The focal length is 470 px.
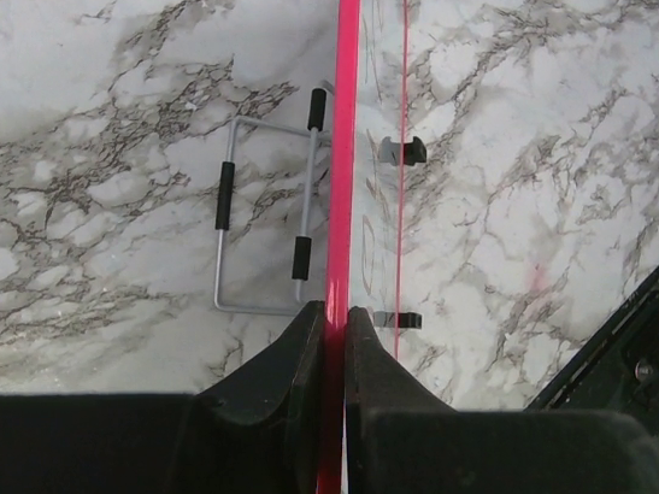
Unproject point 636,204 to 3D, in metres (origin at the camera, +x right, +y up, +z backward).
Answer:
(0.379, 0.053, -0.561)

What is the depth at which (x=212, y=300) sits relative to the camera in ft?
1.184

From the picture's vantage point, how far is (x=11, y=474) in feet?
0.104

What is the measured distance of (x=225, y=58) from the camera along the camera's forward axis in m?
0.386

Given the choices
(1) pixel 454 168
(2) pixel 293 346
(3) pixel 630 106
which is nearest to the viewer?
(2) pixel 293 346

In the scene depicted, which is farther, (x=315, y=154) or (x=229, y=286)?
(x=315, y=154)

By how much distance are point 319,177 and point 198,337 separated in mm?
163

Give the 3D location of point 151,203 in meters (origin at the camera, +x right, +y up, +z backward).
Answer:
(-0.130, 0.032, -0.352)

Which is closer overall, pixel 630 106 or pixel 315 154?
pixel 315 154

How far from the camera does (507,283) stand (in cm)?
47.0

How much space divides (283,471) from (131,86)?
0.365m

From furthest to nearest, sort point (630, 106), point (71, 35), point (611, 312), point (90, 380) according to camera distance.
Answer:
point (630, 106) → point (611, 312) → point (71, 35) → point (90, 380)

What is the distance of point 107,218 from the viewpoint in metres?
0.341

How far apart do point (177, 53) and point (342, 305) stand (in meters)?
0.318

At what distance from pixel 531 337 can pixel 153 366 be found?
0.362 m

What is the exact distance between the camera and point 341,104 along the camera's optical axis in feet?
0.463

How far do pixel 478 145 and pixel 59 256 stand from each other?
38.2 centimetres

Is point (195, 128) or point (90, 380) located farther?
point (195, 128)

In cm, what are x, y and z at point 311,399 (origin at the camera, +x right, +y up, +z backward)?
(-0.3, -2.5, -7.7)

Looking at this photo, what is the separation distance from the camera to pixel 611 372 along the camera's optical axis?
0.513m

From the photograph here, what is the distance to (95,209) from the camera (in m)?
0.338

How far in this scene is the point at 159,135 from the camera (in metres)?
0.360

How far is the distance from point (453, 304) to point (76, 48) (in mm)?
369
